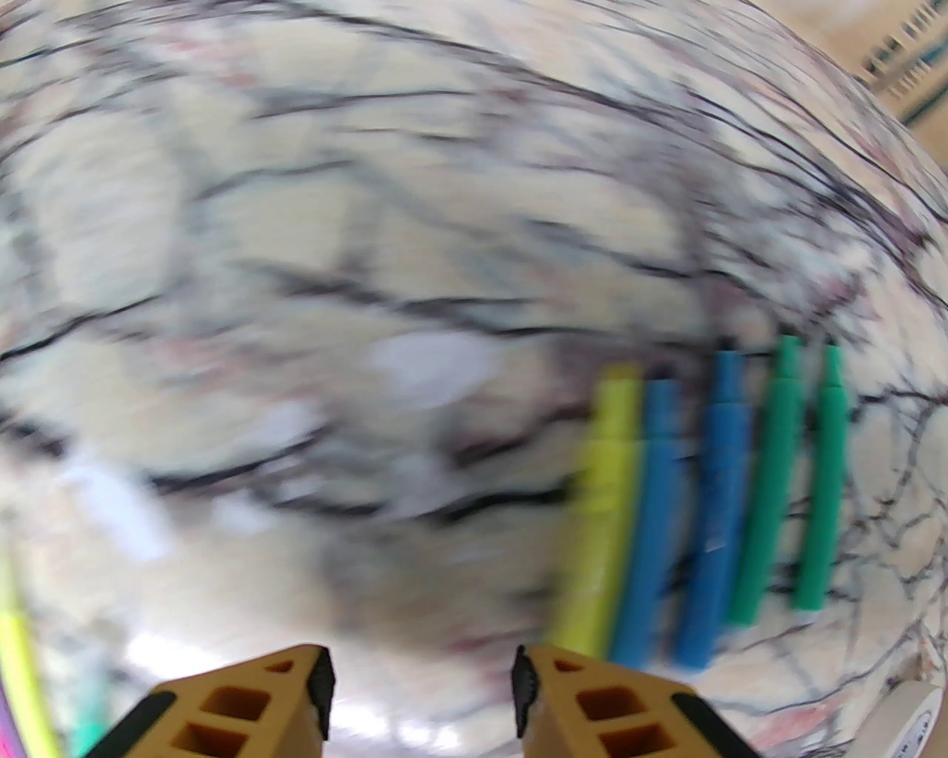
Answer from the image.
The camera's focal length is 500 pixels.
Operator: A vertical partition drawn in the image halfway between the yellow pen at pixel x=603, y=503 and the green pen at pixel x=834, y=408 splits the picture in two. Which part holds the yellow pen at pixel x=603, y=503: right or left?
Robot: Left.
Operator: If I stand where the camera is, which way do I move my hand to go from the yellow pen at pixel x=603, y=503 to the green pen at pixel x=834, y=408, right or left?
Robot: Right.
Operator: Suppose a robot must pull the blue pen at pixel x=726, y=454, not push it, so it ends up further off-centre in the image. Which side of the blue pen at pixel x=726, y=454 should the gripper hold, left or right?
Robot: Right.
Operator: From the camera's perspective, if the gripper moves sideways to knock the blue pen at pixel x=726, y=454 aside, is the gripper side farthest from the blue pen at pixel x=726, y=454 its left or right?
Robot: Left.
